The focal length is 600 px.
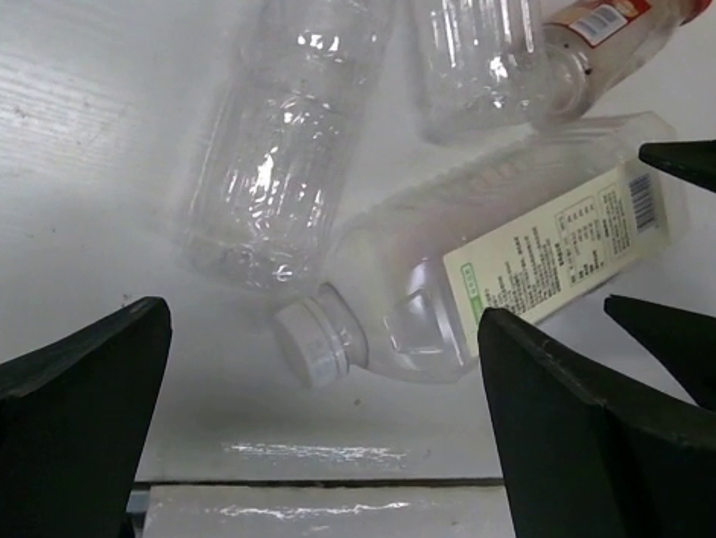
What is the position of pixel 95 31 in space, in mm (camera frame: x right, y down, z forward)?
(-114, -103, 252)

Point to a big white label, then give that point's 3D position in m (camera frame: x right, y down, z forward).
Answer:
(549, 262), at (0.089, -0.003, 0.281)

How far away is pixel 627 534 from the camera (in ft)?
0.23

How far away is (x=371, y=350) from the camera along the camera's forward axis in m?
0.27

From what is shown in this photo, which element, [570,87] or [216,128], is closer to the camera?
[216,128]

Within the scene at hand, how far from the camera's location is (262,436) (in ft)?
1.03

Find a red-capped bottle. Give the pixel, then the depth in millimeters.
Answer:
(619, 11), 324 millimeters

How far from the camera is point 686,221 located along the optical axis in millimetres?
326

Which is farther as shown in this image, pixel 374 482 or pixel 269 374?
pixel 374 482

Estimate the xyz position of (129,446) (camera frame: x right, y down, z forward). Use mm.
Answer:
(-48, 38, 126)

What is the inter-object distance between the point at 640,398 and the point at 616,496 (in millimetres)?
18

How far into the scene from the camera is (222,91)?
280mm

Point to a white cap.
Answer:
(310,344)

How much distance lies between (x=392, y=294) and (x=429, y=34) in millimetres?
158

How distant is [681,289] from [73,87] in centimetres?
42.7

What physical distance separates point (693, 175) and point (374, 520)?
24.7 cm

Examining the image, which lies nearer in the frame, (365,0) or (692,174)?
(692,174)

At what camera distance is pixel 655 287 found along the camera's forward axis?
1.436 ft

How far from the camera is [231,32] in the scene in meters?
0.28

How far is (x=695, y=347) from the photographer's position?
0.30m
